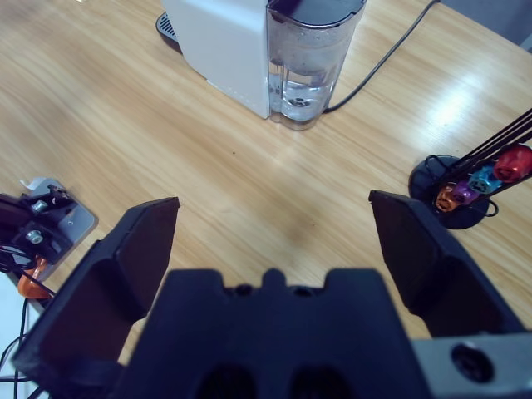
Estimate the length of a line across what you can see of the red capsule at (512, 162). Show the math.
Physical span: about 3.3 cm
Opposite edges: (512, 146), (512, 182)
Span in the image = 182 - 146 = 36 px
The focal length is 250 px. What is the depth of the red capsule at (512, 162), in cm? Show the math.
Distance from the camera = focal length * physical span / span in the image = 250 * 3.3 / 36 = 22.9 cm
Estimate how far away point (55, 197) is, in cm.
32.1
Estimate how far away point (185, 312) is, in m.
0.049
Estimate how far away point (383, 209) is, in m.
0.107
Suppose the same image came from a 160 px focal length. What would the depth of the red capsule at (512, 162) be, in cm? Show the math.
Distance from the camera = focal length * physical span / span in the image = 160 * 3.3 / 36 = 14.7 cm
